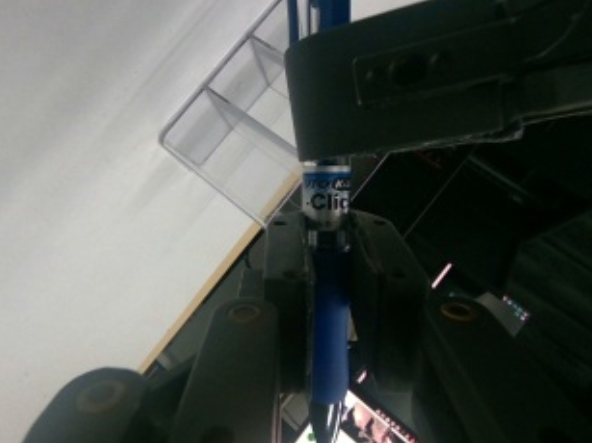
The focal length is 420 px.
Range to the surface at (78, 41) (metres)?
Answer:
0.168 metres
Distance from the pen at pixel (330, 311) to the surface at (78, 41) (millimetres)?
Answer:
154 millimetres
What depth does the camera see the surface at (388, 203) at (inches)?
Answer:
87.0 inches
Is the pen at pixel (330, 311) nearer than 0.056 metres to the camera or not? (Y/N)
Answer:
N
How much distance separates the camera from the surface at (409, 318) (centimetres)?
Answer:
7.5 centimetres
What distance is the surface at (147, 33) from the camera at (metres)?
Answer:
0.194 metres
